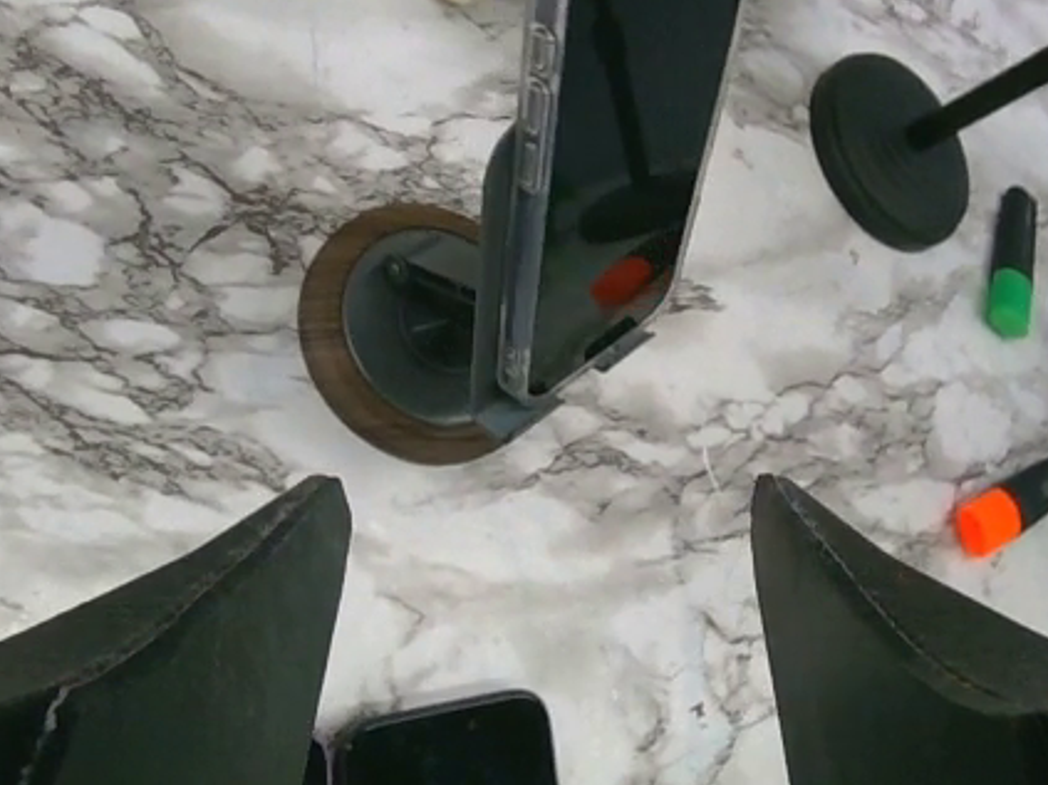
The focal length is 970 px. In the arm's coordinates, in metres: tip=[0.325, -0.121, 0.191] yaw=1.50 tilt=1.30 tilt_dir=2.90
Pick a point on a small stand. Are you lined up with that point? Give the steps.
Small stand: at (392, 360)
Spot straight below the gripper: (254, 622)
Gap right in the image ≈ 0.031 m
Gap up in the image ≈ 0.085 m
Image right, in the arm's axes = (cos(yaw), sin(yaw)) = (cos(1.50), sin(1.50)) = (0.071, 0.997)
Image up, in the arm's axes = (-sin(yaw), cos(yaw)) = (-0.997, 0.071)
Move = gap right × image right + gap up × image up = 0.031 × (0.071, 0.997) + 0.085 × (-0.997, 0.071) = (-0.083, 0.037) m
Target = tip + move = (0.325, -0.121) + (-0.083, 0.037) = (0.242, -0.084) m
Distance to move = √((-0.083)² + 0.037²) = 0.091 m
Lined up (within 0.02 m)? 0.091 ≥ 0.02, so no
